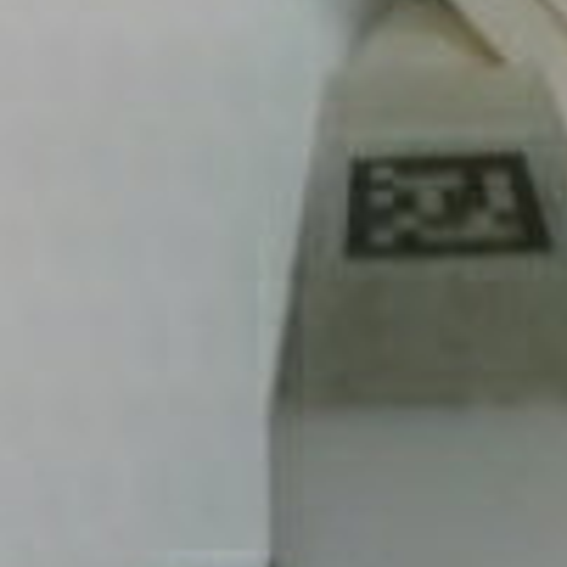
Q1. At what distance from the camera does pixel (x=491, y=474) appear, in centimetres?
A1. 6.3 cm or so.

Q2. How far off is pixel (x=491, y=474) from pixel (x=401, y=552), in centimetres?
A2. Roughly 0.7 cm.

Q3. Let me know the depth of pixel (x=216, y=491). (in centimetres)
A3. Roughly 16.7 cm.

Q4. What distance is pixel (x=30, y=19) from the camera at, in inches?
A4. Roughly 6.1 in.

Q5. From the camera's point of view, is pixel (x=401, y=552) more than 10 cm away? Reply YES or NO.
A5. NO.

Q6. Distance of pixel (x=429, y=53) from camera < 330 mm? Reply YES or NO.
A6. YES.

